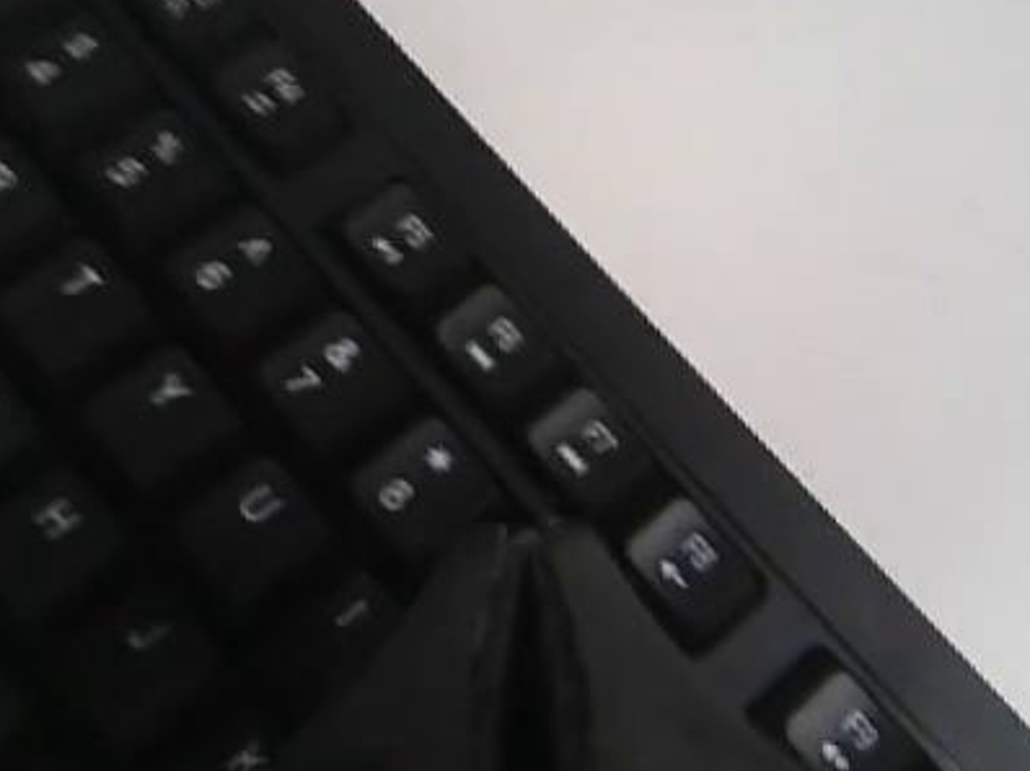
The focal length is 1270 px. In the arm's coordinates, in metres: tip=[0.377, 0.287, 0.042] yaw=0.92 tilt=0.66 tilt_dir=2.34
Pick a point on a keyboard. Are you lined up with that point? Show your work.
Keyboard: at (125, 327)
Going straight down, the gripper lands at: (478, 691)
Error right in the image ≈ -0.046 m
Error up in the image ≈ 0.043 m
Image right, in the arm's axes = (cos(yaw), sin(yaw)) = (cos(0.92), sin(0.92)) = (0.606, 0.796)
Image up, in the arm's axes = (-sin(yaw), cos(yaw)) = (-0.796, 0.606)
Move = error right · image right + error up · image up = -0.046 · (0.606, 0.796) + 0.043 · (-0.796, 0.606) = (-0.062, -0.011) m
Goal = tip + move = (0.377, 0.287) + (-0.062, -0.011) = (0.315, 0.276) m
Length of the move = √((-0.062)² + (-0.011)²) = 0.063 m
Lined up (within 0.02 m)? 0.063 ≥ 0.02, so no
